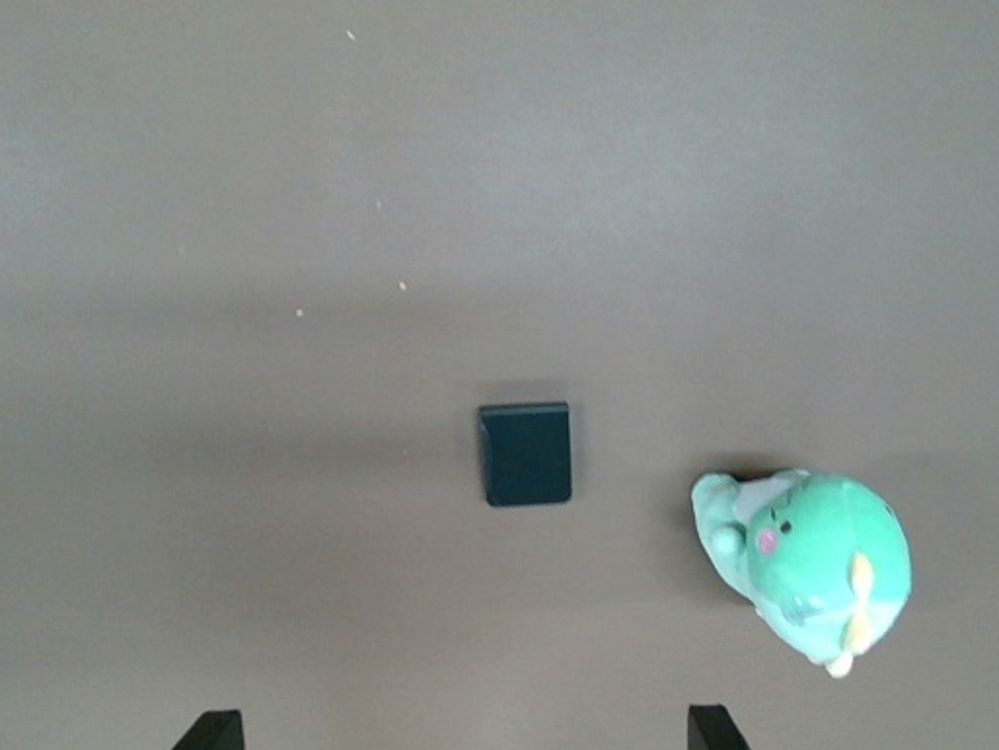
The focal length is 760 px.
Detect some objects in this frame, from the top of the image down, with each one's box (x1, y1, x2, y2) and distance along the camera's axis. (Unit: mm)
- dark teal box: [479, 403, 573, 506]; 613 mm
- green plush toy: [691, 469, 911, 678]; 470 mm

